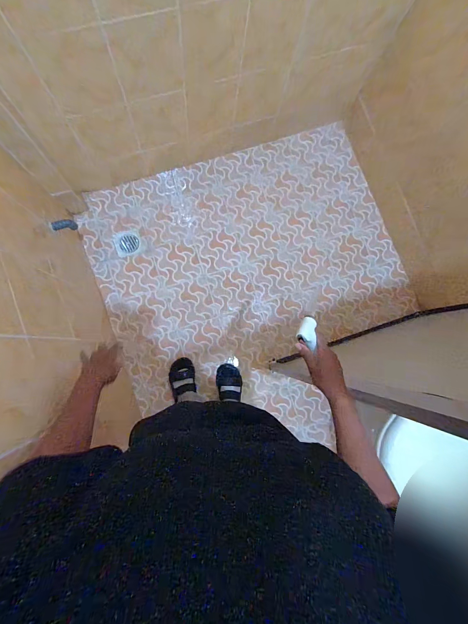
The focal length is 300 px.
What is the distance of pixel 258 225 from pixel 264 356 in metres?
0.60

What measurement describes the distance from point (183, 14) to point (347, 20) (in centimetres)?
71.6

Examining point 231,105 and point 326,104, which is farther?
point 326,104

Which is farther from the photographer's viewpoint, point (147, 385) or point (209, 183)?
point (209, 183)

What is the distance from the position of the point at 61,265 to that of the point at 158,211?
555 millimetres

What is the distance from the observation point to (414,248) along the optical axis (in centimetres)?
137.0

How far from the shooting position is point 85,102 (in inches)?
37.58

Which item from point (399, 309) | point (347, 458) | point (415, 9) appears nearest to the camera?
point (347, 458)

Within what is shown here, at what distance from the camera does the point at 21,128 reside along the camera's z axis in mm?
929

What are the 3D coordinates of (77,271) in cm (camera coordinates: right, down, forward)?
(-56.7, -14.8, 109.1)

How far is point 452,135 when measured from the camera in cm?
109.5

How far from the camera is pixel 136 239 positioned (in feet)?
4.43

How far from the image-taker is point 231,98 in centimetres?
113.3

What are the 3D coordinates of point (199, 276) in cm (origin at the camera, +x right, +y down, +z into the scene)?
(-15.6, -15.8, 135.4)

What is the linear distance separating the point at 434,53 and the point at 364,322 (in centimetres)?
100.0

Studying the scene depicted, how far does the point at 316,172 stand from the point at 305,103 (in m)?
0.29

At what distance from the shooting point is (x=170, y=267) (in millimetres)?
1348

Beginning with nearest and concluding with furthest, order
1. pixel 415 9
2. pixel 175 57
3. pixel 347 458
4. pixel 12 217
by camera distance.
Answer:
pixel 347 458 < pixel 12 217 < pixel 175 57 < pixel 415 9

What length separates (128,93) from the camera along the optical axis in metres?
0.97

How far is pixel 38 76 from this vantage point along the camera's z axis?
0.83 m

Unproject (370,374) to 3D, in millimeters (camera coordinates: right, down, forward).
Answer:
(474, 216, 1052)

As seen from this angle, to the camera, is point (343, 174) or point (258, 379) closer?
point (258, 379)

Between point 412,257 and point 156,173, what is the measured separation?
1230 mm
